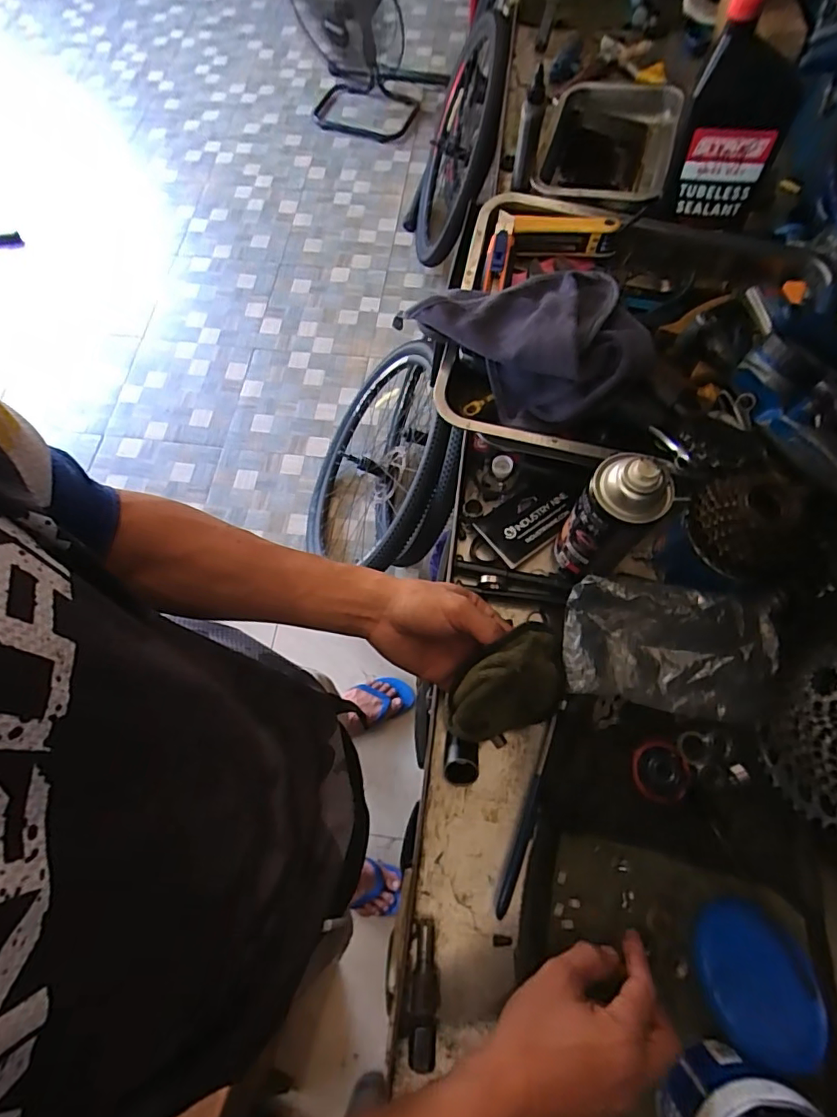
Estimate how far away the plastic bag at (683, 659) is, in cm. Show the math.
Edges: (561, 635), (778, 663)
Actual span ~ 20.2 cm
Span in pixels = sqrt((778 - 561)**2 + (663 - 635)**2) = 219 px
Focal length ~ 520 px
Distance = focal length * actual span / span in pixels = 520 * 20.2 / 219 = 48.0 cm
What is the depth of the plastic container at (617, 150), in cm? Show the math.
Edges: (540, 142), (674, 142)
Actual span ~ 19.7 cm
Span in pixels = 674 - 540 = 134 px
Distance = focal length * actual span / span in pixels = 520 * 19.7 / 134 = 76.4 cm
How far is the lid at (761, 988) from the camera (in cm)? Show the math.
Edges: (727, 898), (793, 1076)
Actual span ~ 14.6 cm
Span in pixels = sqrt((793 - 727)**2 + (1076 - 898)**2) = 190 px
Distance = focal length * actual span / span in pixels = 520 * 14.6 / 190 = 40.0 cm
